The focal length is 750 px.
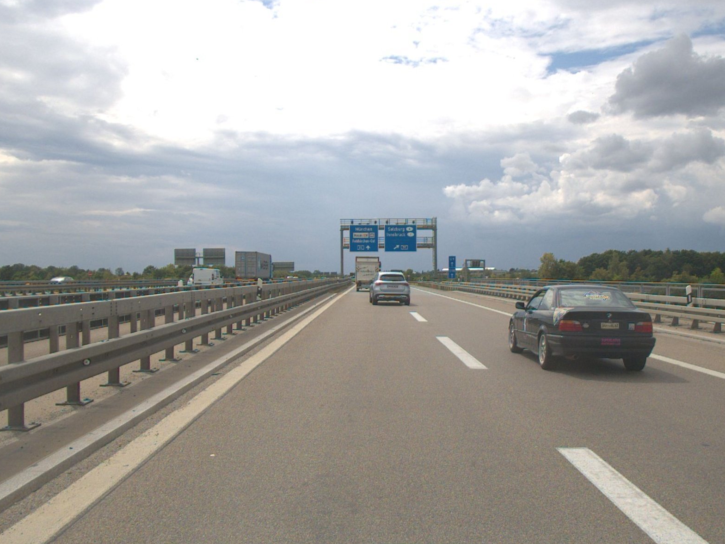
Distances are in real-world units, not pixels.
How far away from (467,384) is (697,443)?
3.92 m

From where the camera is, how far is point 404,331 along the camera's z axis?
1926 cm

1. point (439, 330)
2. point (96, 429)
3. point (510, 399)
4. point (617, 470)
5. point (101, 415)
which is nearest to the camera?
point (617, 470)

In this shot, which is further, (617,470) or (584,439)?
(584,439)

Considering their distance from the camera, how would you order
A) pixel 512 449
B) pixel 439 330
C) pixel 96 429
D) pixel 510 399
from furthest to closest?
pixel 439 330
pixel 510 399
pixel 96 429
pixel 512 449

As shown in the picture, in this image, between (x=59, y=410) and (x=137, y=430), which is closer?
(x=137, y=430)

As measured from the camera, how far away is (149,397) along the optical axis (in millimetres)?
8655

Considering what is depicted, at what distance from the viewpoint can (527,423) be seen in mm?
7610

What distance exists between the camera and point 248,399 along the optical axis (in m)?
8.95

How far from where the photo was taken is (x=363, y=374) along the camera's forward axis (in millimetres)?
10953

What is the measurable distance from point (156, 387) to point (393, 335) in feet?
30.7

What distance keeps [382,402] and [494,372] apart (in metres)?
3.21

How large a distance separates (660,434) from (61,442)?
541cm

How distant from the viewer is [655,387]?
9974 mm

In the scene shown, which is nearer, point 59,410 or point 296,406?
point 59,410

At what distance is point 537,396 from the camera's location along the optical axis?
9.16 metres

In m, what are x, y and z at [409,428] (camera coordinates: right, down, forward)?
(0.46, 1.46, 7.31)

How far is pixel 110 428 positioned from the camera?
6.93 meters

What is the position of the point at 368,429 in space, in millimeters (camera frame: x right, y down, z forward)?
(59, 1451, 7199)

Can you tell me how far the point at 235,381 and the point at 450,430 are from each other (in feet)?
13.5

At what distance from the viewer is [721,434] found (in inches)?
278

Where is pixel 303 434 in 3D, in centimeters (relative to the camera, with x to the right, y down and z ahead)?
(-56, 145, 705)

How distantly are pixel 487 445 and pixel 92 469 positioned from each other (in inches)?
130
